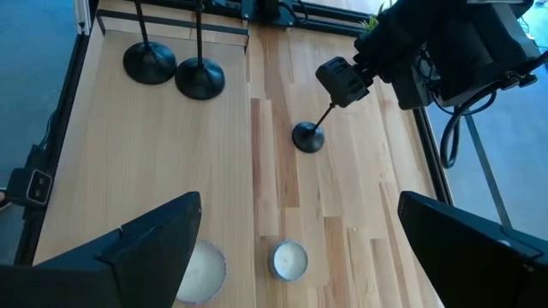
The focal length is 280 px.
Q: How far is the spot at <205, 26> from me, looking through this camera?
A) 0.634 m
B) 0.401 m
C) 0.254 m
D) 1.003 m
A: B
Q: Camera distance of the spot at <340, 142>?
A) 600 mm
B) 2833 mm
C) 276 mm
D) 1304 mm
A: A
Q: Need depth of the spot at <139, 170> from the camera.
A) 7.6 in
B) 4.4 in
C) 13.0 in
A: C
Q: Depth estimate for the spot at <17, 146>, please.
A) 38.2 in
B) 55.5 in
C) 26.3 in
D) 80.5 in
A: A
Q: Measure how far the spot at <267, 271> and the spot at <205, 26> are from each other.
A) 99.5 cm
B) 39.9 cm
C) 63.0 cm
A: B
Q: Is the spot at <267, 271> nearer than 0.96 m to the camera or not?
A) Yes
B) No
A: A
